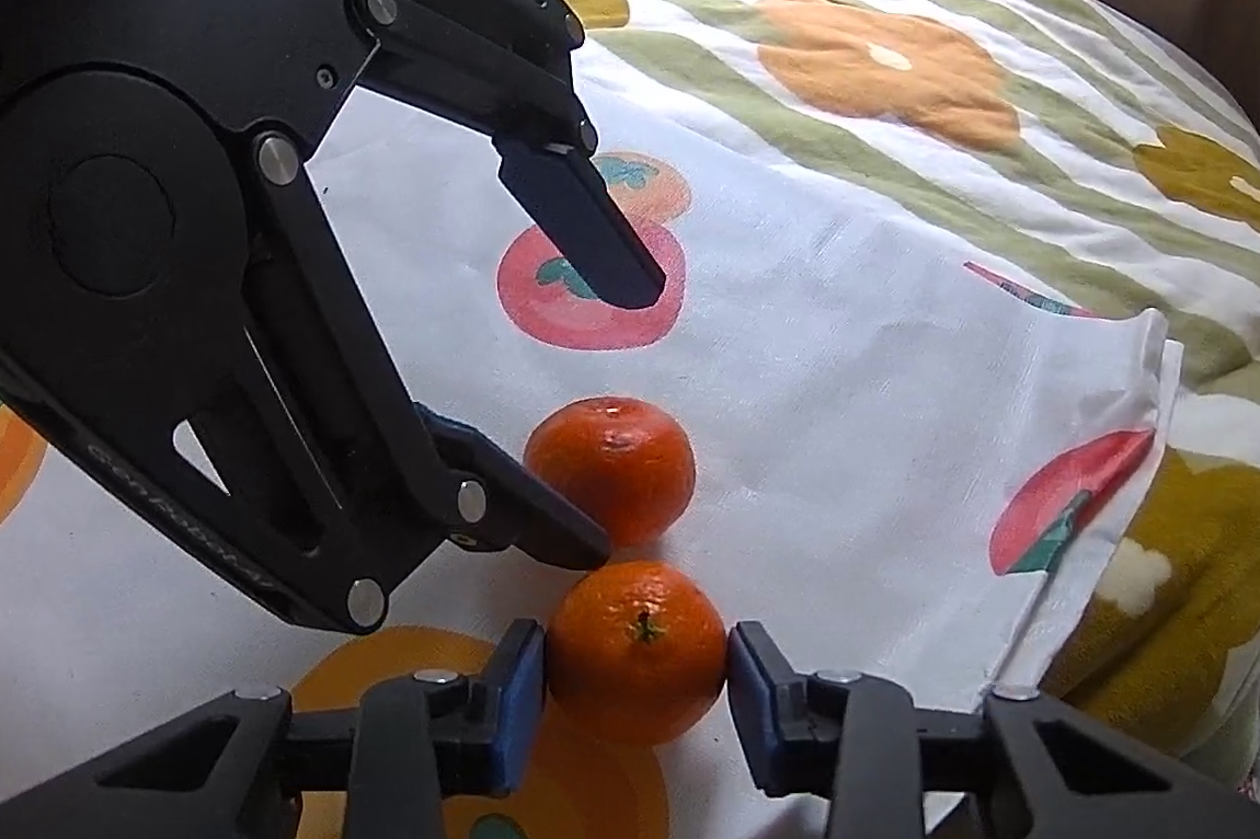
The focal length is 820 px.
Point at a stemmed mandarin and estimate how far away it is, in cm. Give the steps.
Position in the image: (637, 651)
Opposite edges: (637, 560), (637, 746)
Apparent span = 746 − 560 = 186 px
Actual span ≈ 3.3 cm
Distance = focal length × actual span / apparent span = 820 × 3.3 / 186 = 14.5 cm
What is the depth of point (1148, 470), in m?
0.192
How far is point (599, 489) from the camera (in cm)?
17.5
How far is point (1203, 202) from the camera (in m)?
0.628
